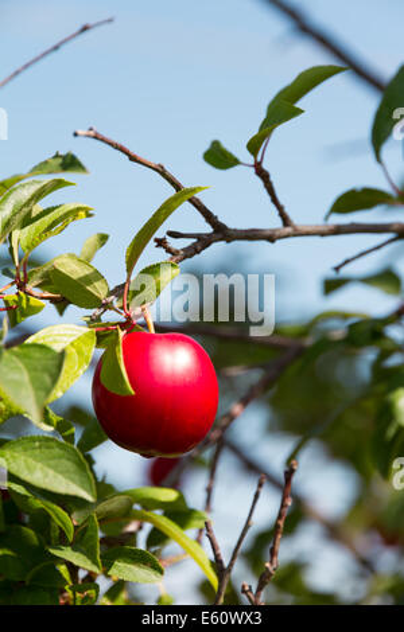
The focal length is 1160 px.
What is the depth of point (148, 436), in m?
0.462
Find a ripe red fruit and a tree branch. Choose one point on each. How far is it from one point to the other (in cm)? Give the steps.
Ripe red fruit: at (159, 396), depth ≈ 46.0 cm
Tree branch: at (156, 170), depth ≈ 46.0 cm
Difference in the image plane ≈ 9.0 cm
Depth difference = 46.0 - 46.0 = 0.0 cm
Straight-line distance = √(difference in the image plane² + depth difference²) = √(9.0² + 0.0²) = 9.0 cm
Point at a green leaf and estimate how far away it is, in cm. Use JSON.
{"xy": [131, 499], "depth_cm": 49.8}
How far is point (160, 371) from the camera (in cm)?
46.1
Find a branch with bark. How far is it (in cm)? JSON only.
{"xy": [275, 542], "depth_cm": 47.2}
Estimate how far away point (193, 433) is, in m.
0.469
